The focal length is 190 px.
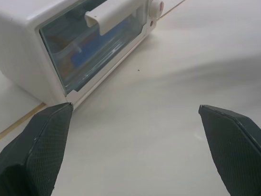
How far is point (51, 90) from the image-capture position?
25.4 centimetres

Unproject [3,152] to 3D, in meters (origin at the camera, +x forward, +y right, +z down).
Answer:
(0.059, -0.041, 0.018)

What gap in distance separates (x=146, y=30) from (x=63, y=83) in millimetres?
231

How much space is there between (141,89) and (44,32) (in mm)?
202

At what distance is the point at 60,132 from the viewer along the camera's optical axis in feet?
0.27

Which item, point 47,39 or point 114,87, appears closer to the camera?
point 47,39

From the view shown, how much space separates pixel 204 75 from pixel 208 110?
29.9 cm

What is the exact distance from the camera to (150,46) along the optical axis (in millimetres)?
431

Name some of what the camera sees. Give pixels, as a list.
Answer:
- bare desk (153, 107)

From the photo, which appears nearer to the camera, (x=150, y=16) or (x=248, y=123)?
(x=248, y=123)

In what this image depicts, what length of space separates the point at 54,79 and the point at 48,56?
3.6 centimetres

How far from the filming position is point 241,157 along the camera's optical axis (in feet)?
0.23

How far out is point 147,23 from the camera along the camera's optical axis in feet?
1.31

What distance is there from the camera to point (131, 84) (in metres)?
0.36

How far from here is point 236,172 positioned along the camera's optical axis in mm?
72

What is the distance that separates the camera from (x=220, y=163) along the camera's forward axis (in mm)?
83

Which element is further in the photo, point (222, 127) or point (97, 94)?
point (97, 94)

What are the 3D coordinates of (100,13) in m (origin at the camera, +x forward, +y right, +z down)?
(0.228, -0.037, -0.104)
